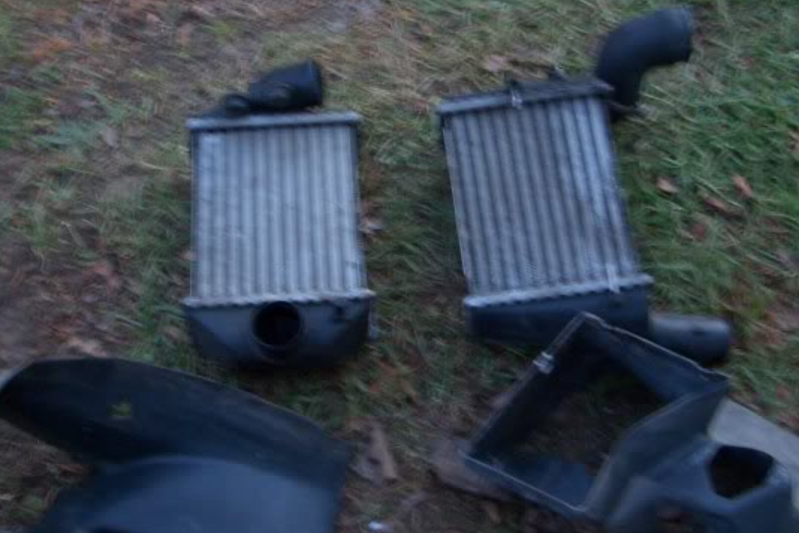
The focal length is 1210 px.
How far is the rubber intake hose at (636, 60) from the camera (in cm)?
154.9
